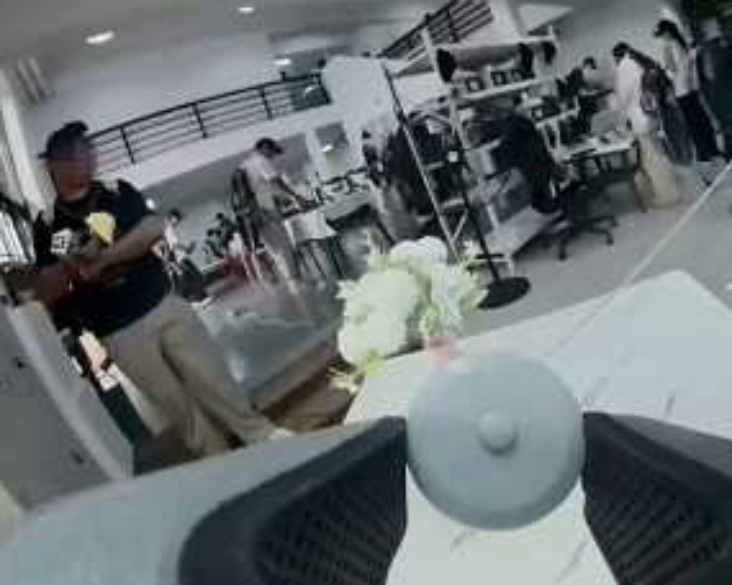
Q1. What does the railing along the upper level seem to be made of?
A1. Dark metal

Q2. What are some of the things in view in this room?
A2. People, tables, shelves, an office chair, white flowers, ceiling lights

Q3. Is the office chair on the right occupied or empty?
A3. Empty

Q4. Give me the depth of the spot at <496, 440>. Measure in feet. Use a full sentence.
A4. Seen from the camera, the spot at <496, 440> lies at a depth of 0.3 feet.

